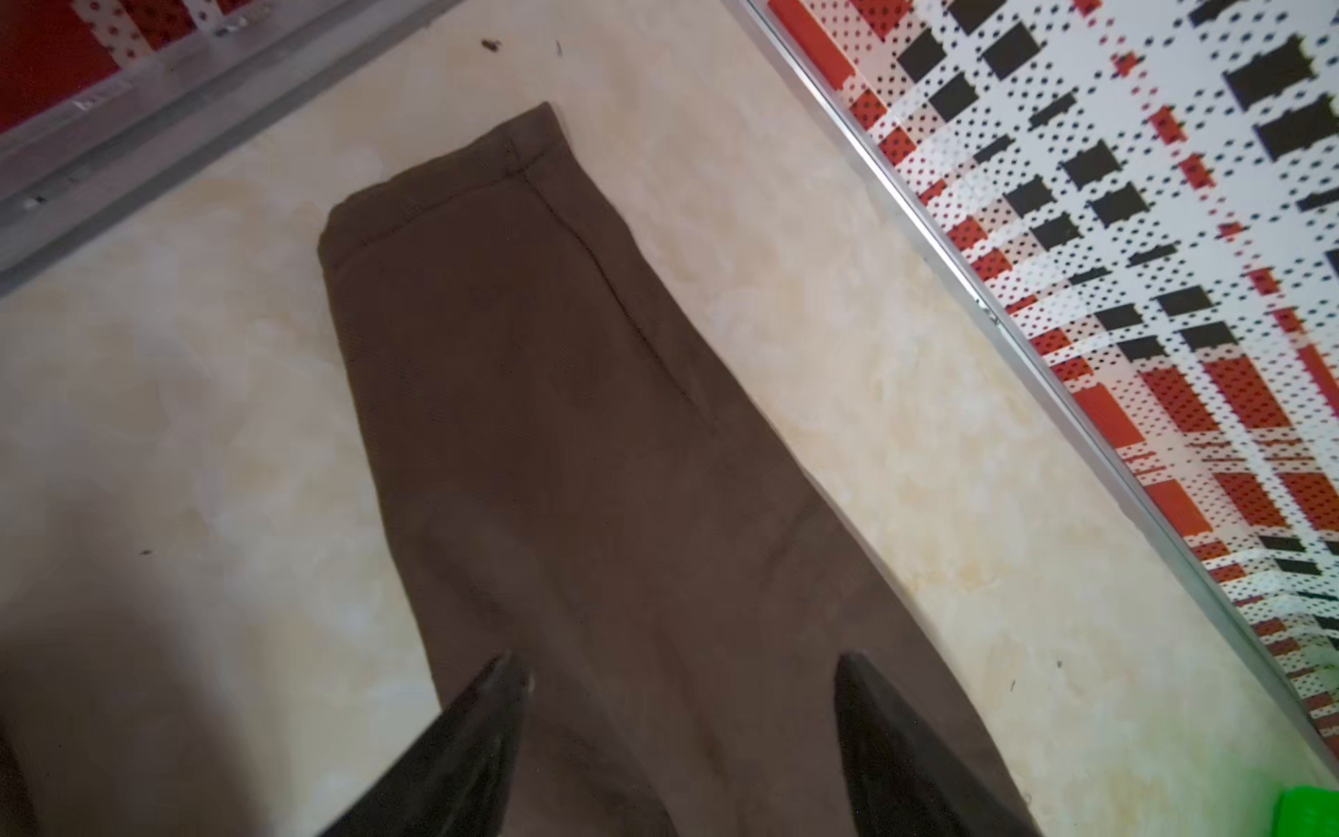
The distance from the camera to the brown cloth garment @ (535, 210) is 198 mm.
